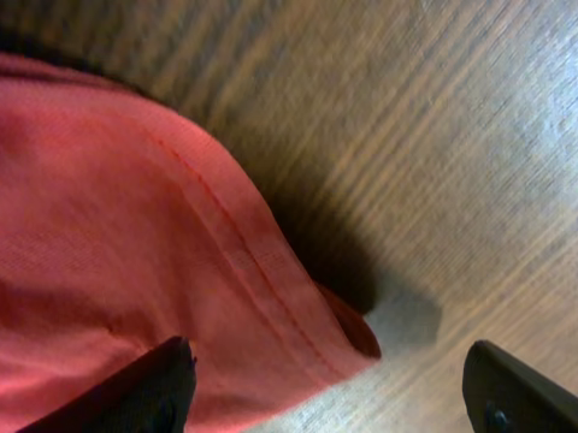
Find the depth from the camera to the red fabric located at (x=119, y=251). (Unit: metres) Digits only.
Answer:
0.090
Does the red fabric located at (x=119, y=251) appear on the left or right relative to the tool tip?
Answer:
left
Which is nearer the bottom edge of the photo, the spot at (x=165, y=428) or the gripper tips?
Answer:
the spot at (x=165, y=428)
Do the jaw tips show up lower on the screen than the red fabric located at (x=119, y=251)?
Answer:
yes
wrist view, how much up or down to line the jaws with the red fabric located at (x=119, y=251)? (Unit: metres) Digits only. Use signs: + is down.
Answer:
-0.026
